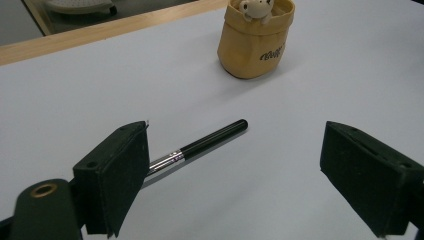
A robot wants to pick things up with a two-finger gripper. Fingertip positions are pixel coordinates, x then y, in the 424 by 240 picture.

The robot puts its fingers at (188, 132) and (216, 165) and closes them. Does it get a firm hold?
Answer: Yes

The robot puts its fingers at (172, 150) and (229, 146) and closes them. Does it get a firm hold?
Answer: No

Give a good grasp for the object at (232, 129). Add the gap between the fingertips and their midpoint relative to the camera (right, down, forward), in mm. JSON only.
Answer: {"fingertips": [[193, 135], [212, 160]], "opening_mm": 33, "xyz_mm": [-9, 26, 205]}

